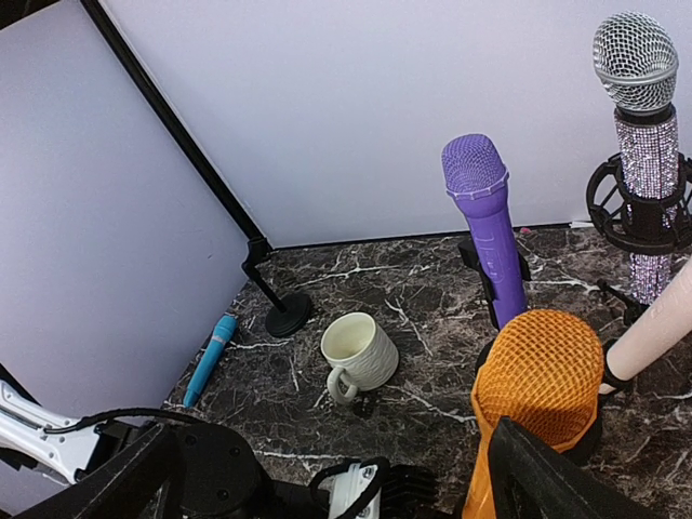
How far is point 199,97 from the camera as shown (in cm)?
78.7

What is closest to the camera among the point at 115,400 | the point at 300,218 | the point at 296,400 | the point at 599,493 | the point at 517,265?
the point at 599,493

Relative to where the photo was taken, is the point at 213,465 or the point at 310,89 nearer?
the point at 213,465

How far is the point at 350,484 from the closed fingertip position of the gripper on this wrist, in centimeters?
12.6

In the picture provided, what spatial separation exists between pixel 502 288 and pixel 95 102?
92.3 cm

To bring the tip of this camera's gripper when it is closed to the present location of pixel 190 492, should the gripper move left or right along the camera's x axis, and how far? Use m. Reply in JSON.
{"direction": "left", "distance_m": 0.078}

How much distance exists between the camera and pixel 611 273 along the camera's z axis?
0.465 meters

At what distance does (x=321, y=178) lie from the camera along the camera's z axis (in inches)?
32.14

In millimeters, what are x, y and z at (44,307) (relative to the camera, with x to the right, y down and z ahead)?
(-616, 99, 613)

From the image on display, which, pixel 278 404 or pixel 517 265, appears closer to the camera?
pixel 517 265

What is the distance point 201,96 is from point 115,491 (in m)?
0.886

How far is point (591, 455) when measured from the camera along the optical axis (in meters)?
0.311

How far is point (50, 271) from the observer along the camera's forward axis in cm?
63.0

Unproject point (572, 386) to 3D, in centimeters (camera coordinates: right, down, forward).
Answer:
(7.6, 4.1, 9.8)

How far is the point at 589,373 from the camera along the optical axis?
0.323 feet

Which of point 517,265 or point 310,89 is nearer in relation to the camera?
point 517,265

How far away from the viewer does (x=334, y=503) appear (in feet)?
0.635

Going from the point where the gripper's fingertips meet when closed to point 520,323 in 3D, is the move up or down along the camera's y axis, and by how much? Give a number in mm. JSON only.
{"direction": "up", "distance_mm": 29}

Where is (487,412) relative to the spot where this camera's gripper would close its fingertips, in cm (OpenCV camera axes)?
(5.3, 0.1, 2.2)

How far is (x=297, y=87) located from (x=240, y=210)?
45.6cm

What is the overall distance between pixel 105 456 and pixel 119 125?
2.635 feet

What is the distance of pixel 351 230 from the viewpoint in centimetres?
89.5

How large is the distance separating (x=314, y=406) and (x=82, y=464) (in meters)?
0.403

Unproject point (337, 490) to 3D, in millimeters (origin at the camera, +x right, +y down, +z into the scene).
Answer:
(1, 140, 197)

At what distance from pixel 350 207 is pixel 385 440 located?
0.523 meters

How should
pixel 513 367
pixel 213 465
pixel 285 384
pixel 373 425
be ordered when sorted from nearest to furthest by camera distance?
pixel 513 367 → pixel 213 465 → pixel 373 425 → pixel 285 384

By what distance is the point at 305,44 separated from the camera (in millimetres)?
588
